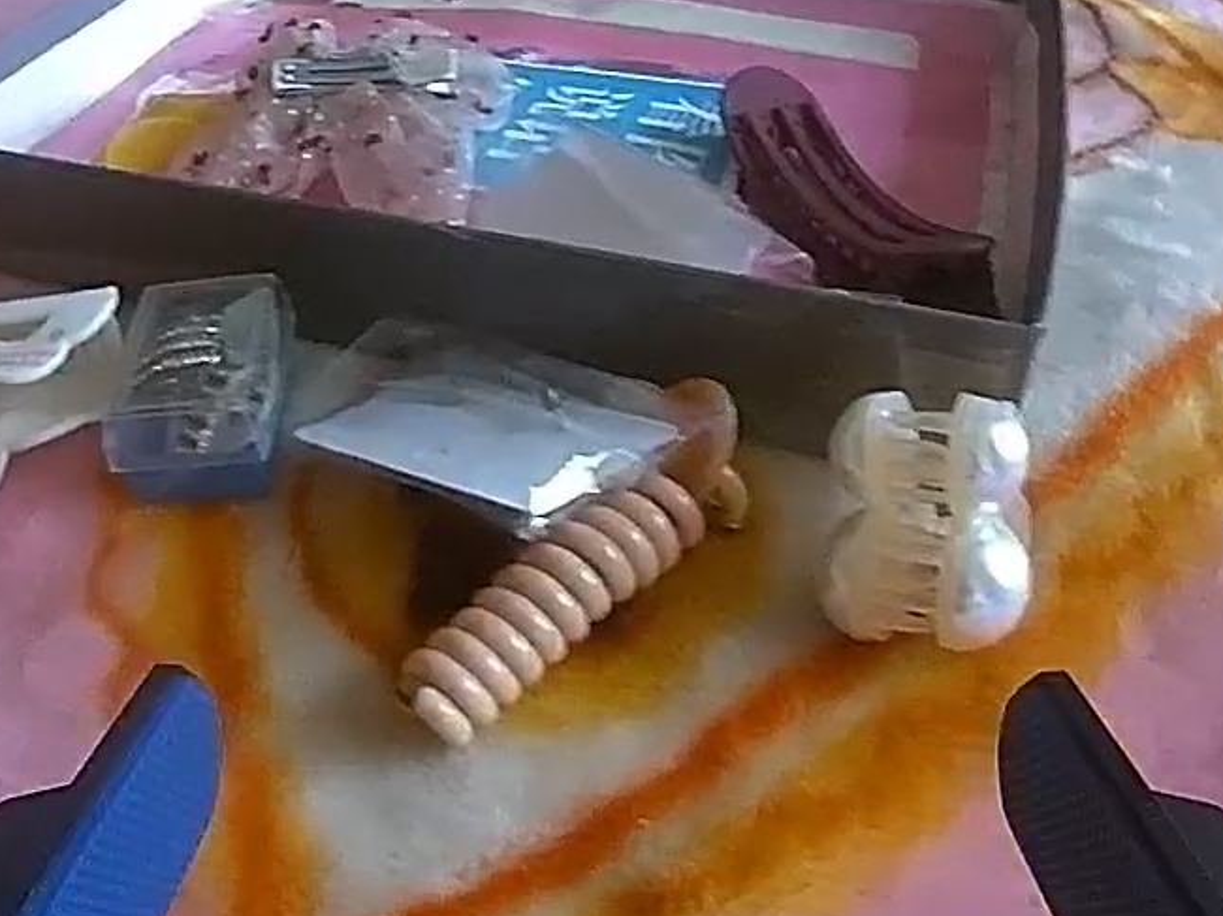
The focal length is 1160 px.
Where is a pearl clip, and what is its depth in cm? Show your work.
Pixel: (932, 514)
Endpoints: (923, 634), (938, 411)
Size in the image = √((938 − 923)² + (634 − 411)²) = 224 px
Actual size ≈ 3.7 cm
Depth = focal length × actual size / size in the image = 1160 × 3.7 / 224 = 19.2 cm
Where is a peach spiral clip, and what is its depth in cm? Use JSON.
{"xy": [555, 619], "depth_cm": 18.8}
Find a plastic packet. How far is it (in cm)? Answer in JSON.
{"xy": [501, 439], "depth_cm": 19.6}
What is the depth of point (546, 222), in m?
0.272
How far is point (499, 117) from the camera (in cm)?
31.6
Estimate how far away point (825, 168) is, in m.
0.294
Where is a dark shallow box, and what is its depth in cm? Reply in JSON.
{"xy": [431, 271], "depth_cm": 22.8}
